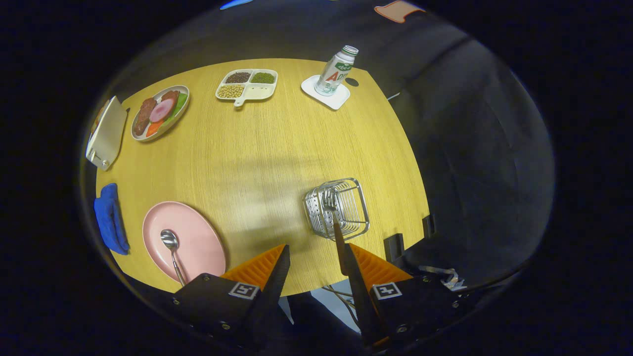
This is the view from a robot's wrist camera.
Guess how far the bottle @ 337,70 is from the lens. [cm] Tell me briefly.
It's 30.0 cm away.
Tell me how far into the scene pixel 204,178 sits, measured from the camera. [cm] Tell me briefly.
Depth: 26.3 cm.
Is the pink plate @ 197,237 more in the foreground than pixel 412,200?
Yes
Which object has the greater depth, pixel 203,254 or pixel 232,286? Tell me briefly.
Probably pixel 203,254.
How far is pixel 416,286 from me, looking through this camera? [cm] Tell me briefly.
The camera is 6.0 cm from pixel 416,286.
